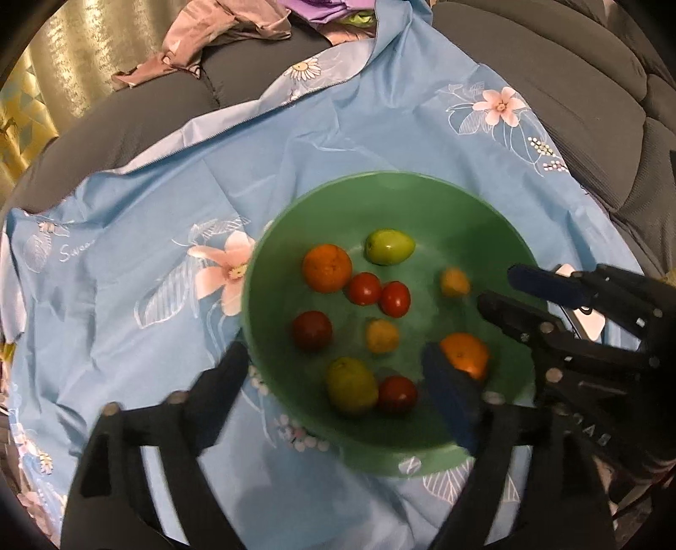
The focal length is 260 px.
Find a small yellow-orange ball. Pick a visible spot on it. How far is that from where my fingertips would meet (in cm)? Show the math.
Where the fingertips would meet: at (338, 344), depth ≈ 13.1 cm
Small yellow-orange ball: at (381, 335), depth ≈ 19.3 cm
Ahead = object depth − fingertip depth = 19.3 − 13.1 = 6.2 cm
Right of the fingertips ≈ 3.3 cm
Down from the fingertips ≈ 1.0 cm
Distance = √(ahead² + right² + down²) = √(6.2² + 3.3² + 1.0²) = 7.1 cm
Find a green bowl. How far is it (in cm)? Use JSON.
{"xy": [422, 195], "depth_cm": 20.7}
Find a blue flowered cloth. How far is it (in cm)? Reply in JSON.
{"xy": [126, 236], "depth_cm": 29.2}
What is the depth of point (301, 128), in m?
0.331
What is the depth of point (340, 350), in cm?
20.3
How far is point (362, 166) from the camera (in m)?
0.327
